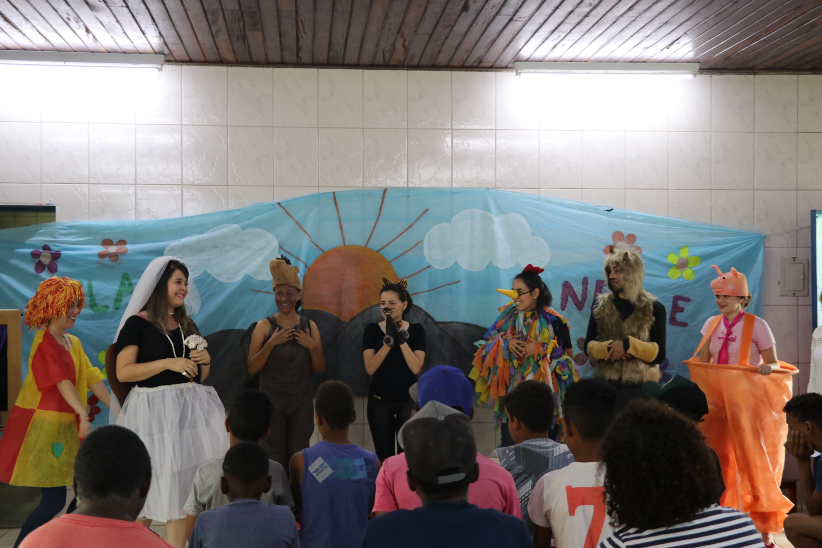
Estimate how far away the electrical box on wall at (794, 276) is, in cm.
451.6
